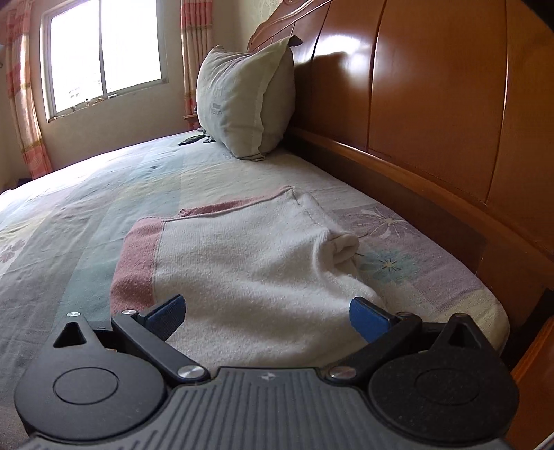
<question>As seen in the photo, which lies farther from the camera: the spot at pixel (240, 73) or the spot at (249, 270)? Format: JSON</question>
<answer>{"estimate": "spot at pixel (240, 73)"}</answer>
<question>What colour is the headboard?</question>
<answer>The headboard is brown.</answer>
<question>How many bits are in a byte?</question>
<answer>Eight bits</answer>
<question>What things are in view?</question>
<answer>A bed, a folded cloth, a pillow, a wooden headboard, a window, curtains and black gripper fingers are in view.</answer>
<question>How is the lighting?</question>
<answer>Bright daylight</answer>
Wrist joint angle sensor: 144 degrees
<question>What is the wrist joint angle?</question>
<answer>144 degrees</answer>
